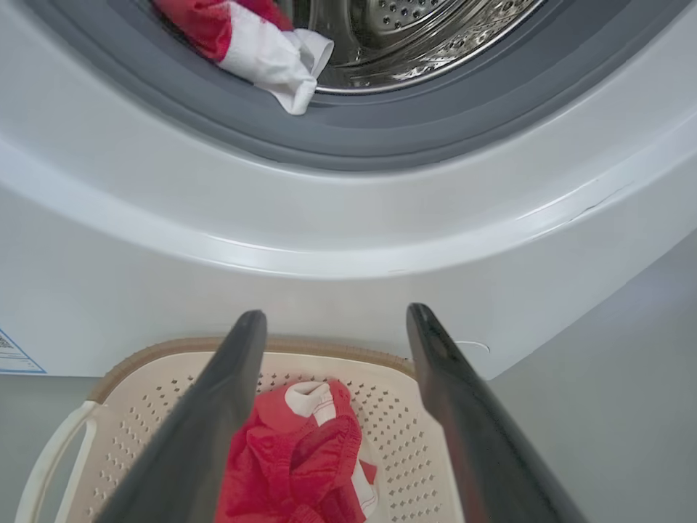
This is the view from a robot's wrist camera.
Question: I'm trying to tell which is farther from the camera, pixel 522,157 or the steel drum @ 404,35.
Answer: steel drum @ 404,35

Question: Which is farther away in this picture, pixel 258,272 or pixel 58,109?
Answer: pixel 258,272

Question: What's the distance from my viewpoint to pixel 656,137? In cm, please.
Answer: 19.2

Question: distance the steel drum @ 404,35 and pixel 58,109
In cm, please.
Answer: 34.0

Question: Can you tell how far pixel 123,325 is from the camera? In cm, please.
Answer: 26.9

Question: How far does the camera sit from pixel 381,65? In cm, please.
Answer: 38.6

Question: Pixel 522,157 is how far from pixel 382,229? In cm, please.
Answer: 9.3

